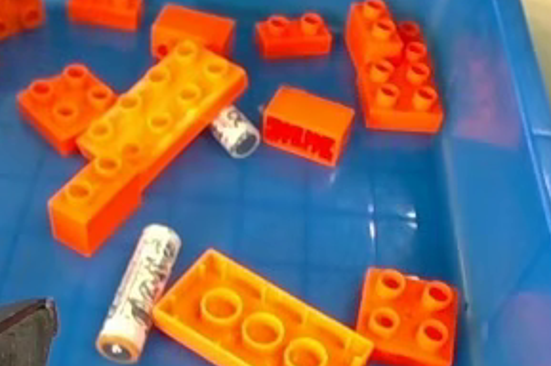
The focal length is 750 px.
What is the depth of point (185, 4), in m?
0.335
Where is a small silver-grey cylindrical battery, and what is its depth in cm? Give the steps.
Position in the image: (122, 332)
Opposite edges: (113, 361), (166, 228)
Span in the image = sqrt((166 - 113)^2 + (361 - 228)^2) = 143 px
True span: about 4.6 cm
Distance = focal length * true span / span in the image = 750 * 4.6 / 143 = 24.1 cm
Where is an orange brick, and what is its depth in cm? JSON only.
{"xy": [279, 345], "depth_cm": 22.2}
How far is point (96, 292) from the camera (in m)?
0.243
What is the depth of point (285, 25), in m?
0.316
